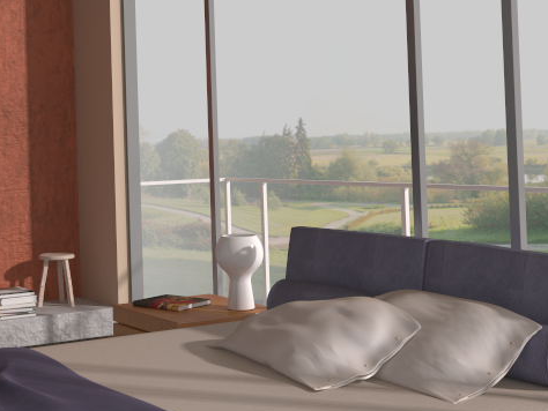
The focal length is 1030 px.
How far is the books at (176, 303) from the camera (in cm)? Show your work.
Endpoints: (135, 300), (206, 305)
Physical span ≈ 34.3 cm
Apparent span = √((206 - 135)² + (305 - 300)²) = 71 px
Distance from the camera = focal length · physical span / apparent span = 1030 · 34.3 / 71 = 497.6 cm
